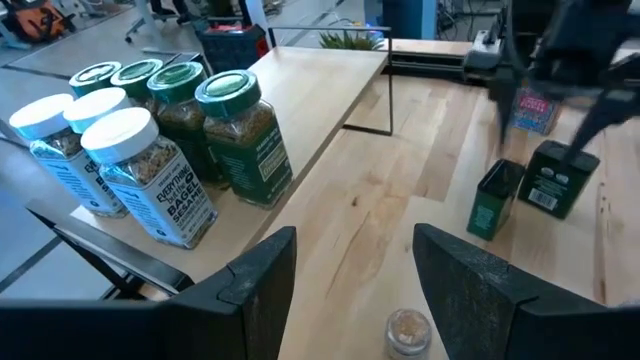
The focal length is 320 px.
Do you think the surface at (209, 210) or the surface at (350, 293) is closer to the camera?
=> The surface at (209, 210) is closer to the camera.
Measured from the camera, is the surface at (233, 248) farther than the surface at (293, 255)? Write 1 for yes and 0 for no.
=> 1
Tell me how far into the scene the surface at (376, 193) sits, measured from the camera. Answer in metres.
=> Approximately 0.474 metres.
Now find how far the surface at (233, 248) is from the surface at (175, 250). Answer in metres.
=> About 0.050 metres, straight-line.
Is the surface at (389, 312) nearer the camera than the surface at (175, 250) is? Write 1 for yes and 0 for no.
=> 0
